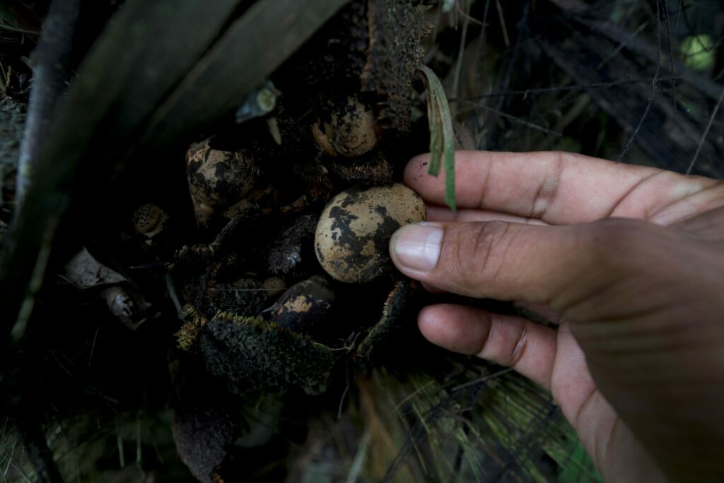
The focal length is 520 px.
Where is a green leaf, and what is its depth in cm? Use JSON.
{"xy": [440, 133], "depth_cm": 15.9}
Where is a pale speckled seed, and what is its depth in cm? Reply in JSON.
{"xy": [363, 230], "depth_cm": 18.0}
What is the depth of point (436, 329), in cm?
20.0
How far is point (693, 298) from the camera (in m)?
0.131
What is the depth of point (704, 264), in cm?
13.4
